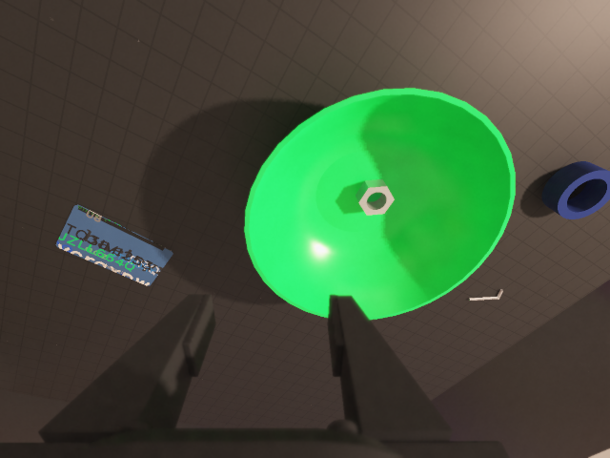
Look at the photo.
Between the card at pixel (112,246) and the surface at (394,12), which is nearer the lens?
The surface at (394,12)
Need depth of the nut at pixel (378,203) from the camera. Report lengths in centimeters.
25.8 cm
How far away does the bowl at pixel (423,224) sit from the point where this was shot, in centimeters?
26.7 cm
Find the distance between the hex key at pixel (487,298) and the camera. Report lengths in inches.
13.7 in
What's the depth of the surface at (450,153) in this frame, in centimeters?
22.1 cm
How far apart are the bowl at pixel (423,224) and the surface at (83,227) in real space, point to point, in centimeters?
29.5 cm
